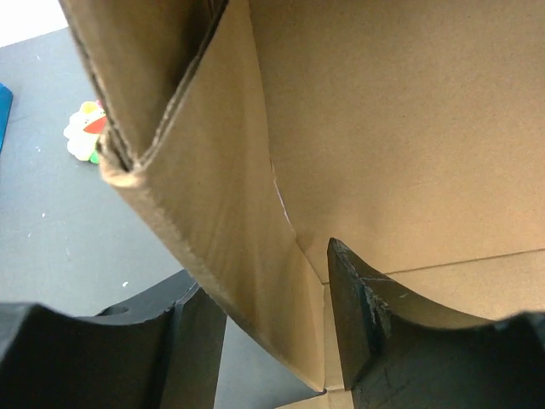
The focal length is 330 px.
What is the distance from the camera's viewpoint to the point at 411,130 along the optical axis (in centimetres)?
12.9

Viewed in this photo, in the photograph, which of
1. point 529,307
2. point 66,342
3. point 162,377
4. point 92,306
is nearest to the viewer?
point 66,342

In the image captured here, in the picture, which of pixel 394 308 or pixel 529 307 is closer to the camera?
pixel 394 308

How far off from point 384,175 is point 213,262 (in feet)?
0.317

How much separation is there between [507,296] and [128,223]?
0.835 feet

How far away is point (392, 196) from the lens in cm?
15.2

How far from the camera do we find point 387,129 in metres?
0.128

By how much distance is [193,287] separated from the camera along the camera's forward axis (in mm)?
92

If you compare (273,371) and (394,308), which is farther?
(273,371)

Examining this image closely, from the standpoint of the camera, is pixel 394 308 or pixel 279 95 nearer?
pixel 394 308

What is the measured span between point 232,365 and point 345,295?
0.112 m

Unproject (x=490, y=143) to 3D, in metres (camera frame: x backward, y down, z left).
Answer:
(-0.133, -0.025, -0.086)

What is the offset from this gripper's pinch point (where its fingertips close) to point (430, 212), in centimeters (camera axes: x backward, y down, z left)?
(-1.1, -1.6, -7.3)

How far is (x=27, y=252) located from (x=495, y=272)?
0.319m

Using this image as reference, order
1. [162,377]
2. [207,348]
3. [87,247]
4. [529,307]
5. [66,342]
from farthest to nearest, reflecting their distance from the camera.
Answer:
[87,247]
[529,307]
[207,348]
[162,377]
[66,342]

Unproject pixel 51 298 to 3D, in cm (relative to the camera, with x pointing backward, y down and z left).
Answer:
(-22.5, 6.4, 15.4)

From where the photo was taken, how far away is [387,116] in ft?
0.406

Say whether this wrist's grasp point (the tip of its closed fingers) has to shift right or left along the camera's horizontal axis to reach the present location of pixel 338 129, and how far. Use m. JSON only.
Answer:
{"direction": "right", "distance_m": 0.022}

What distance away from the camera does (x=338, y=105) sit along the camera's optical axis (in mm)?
120

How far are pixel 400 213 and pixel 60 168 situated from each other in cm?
29.1

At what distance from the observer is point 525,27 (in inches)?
4.13

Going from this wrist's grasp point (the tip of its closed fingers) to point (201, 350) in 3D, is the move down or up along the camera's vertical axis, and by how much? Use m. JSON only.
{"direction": "down", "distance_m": 0.023}

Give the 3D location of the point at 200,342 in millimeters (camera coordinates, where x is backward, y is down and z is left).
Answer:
(-94, 39, 22)

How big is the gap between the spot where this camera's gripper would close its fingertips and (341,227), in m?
0.035

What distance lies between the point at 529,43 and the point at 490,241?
0.351 feet

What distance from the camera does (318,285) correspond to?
0.196 metres

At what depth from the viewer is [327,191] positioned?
14.6cm
